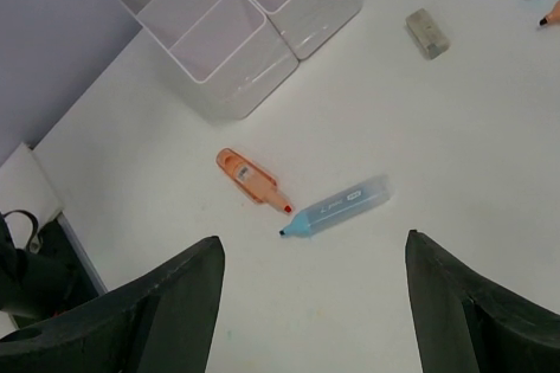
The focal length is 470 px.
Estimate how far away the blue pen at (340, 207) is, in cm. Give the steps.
Physical size ≈ 10.2 cm
Edges: (281, 234), (389, 185)
Apparent size = √((389 - 281)² + (234 - 185)²) = 119 px
Distance from the camera = focal length · physical size / apparent size = 470 · 10.2 / 119 = 40.3 cm
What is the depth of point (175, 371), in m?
0.104
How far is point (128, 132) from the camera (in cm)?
58.3
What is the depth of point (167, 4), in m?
0.475
